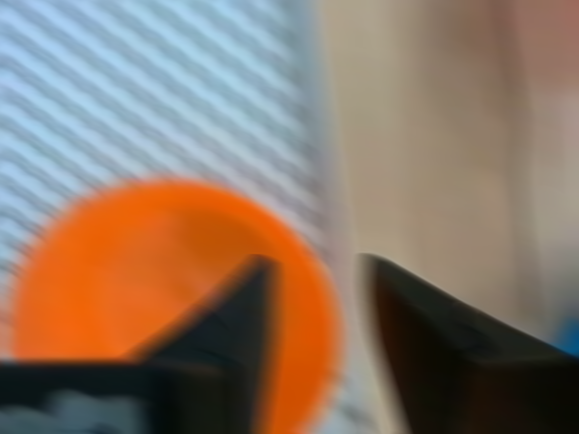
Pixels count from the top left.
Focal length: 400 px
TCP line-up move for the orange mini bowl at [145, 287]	7.6 cm left, 3.9 cm down.
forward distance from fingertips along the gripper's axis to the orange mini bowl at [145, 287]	6.0 cm.
